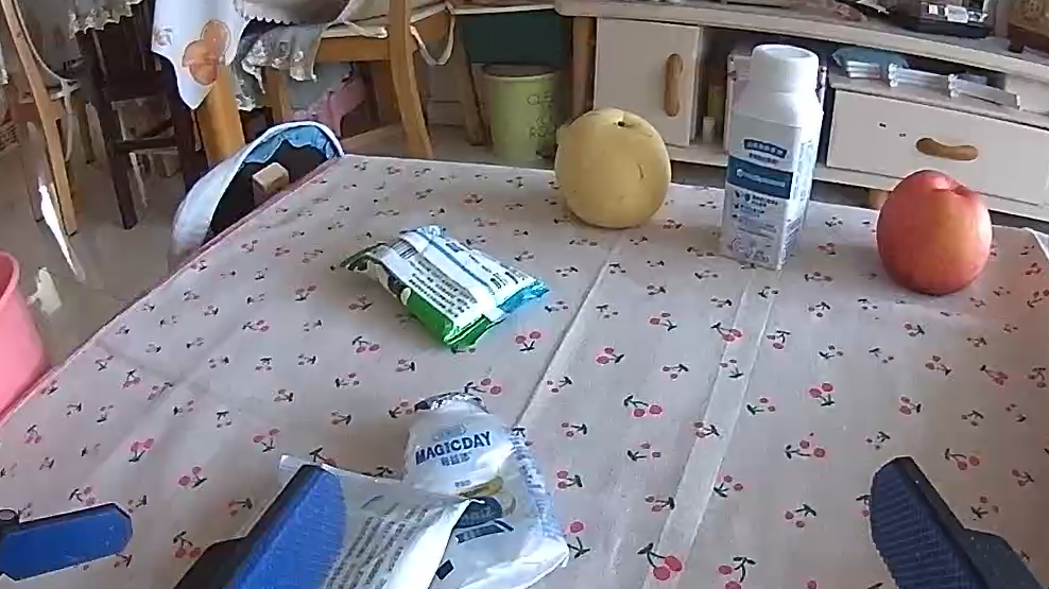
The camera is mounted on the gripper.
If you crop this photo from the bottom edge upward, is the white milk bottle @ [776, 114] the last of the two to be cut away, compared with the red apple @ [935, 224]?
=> yes
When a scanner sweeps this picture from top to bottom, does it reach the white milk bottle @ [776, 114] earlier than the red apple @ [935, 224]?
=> yes
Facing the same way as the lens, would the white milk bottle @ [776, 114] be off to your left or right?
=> right
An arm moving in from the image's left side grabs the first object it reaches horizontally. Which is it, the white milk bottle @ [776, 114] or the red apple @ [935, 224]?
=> the white milk bottle
